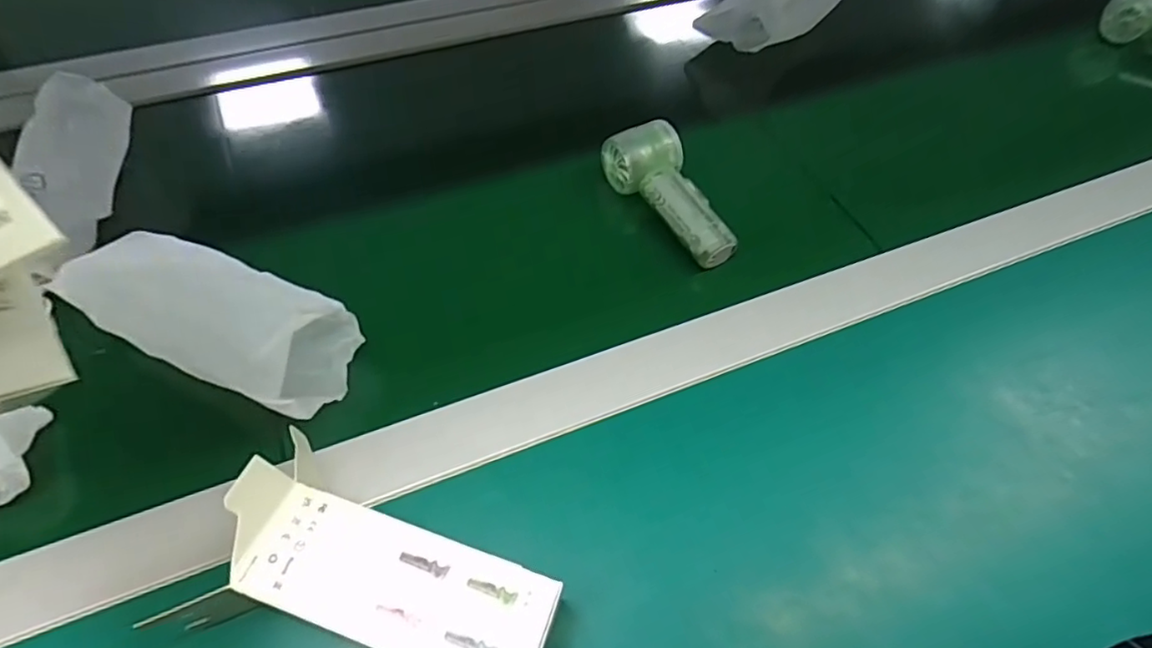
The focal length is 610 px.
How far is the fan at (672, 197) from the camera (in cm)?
40.7
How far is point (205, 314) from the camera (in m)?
0.31
